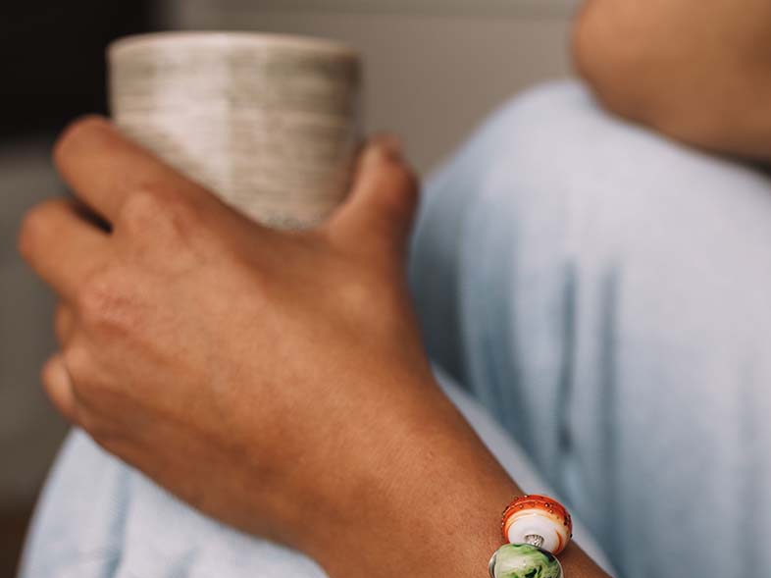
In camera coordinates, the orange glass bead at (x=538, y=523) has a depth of 0.35m.
